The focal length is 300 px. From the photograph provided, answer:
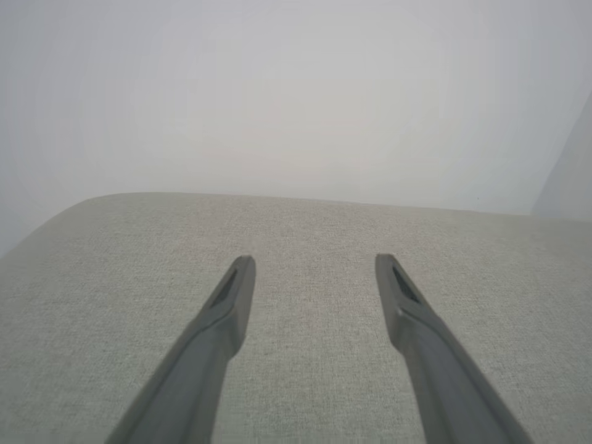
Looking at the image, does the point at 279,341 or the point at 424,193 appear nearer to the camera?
the point at 279,341

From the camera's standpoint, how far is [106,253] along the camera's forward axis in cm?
34.8

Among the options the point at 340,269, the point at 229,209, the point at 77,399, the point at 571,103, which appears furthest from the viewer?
the point at 571,103

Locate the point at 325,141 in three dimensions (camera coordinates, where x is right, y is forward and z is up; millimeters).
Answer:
(63, 642, 174)

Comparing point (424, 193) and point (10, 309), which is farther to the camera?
point (424, 193)

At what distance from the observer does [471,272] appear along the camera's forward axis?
0.318 meters

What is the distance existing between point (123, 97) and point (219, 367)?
669mm

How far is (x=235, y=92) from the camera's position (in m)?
0.591

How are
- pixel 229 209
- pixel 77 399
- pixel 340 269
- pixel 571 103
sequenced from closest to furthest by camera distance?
pixel 77 399
pixel 340 269
pixel 229 209
pixel 571 103

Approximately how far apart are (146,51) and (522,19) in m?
0.715

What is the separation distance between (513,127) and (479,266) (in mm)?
493

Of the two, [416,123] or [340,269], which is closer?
[340,269]

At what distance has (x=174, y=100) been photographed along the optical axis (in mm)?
599

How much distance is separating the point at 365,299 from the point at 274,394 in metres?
0.118

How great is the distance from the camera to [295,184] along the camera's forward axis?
2.265ft

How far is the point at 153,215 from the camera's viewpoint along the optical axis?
0.421m

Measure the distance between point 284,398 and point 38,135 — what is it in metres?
0.727

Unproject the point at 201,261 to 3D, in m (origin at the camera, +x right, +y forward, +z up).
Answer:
(-0.101, 0.334, -0.042)

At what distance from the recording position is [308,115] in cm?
61.4

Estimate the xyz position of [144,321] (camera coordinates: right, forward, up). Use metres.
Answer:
(-0.128, 0.266, -0.085)

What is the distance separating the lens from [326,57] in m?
0.560

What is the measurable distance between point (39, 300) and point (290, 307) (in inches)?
9.05

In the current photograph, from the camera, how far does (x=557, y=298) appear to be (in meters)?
0.290
